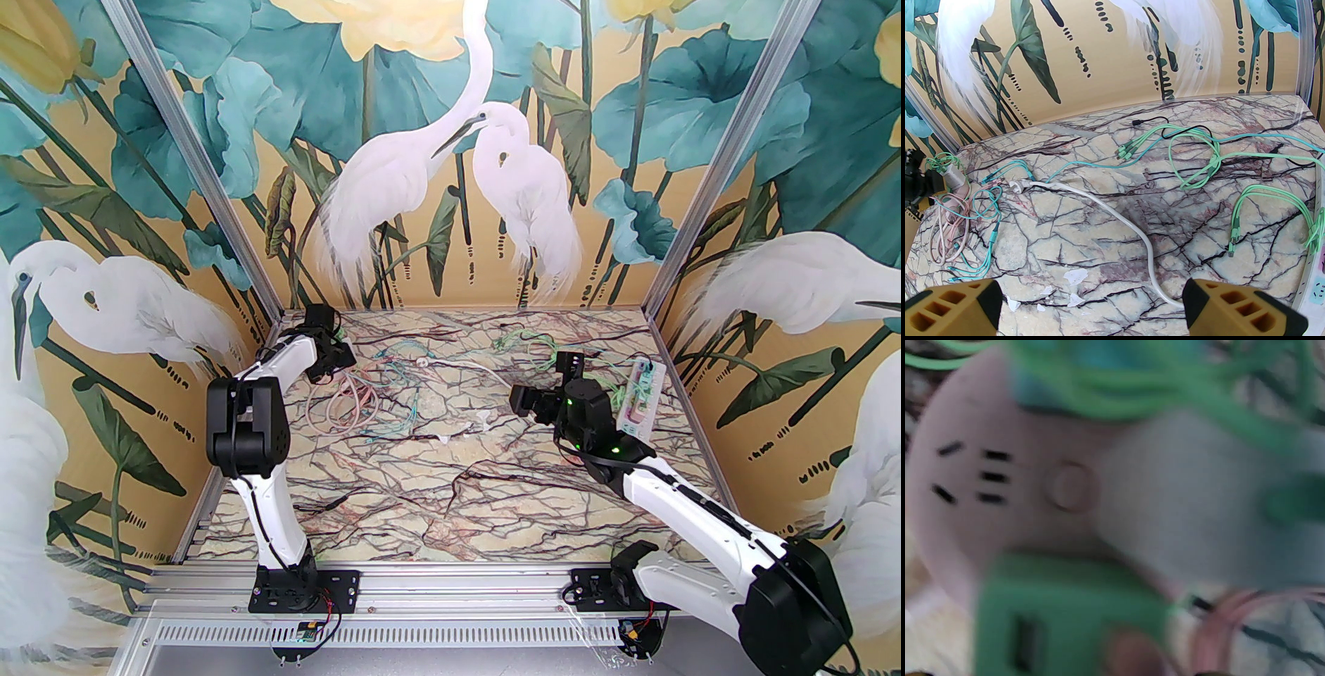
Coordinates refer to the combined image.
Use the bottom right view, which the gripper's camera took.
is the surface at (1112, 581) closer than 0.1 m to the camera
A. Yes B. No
A
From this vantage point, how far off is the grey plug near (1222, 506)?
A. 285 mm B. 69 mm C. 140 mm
B
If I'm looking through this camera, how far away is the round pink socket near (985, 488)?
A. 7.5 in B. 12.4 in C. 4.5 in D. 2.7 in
C
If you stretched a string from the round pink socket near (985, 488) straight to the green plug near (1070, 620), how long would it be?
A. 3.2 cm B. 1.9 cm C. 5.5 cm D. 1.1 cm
C
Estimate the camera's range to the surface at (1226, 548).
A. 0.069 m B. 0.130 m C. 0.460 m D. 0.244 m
A
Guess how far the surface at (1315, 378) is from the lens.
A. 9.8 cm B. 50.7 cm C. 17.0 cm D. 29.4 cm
C
